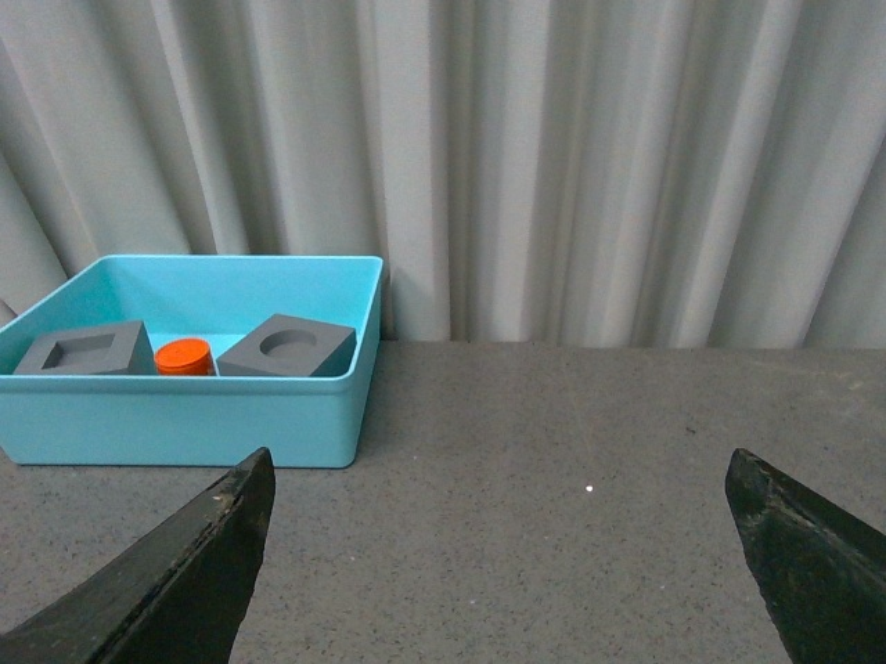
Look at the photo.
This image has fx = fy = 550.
Q: Which side of the fingers is the box at pixel [103, 421] on, and how far over?
(1) left: 28.2 centimeters (2) right: 28.2 centimeters
A: (1) left: 28.2 centimeters
Q: How far must the end effector move forward until its tips are level with the box at pixel [103, 421]?
(1) 27.0 centimeters (2) 14.2 centimeters (3) 7.5 centimeters (4) 51.1 centimeters
A: (1) 27.0 centimeters
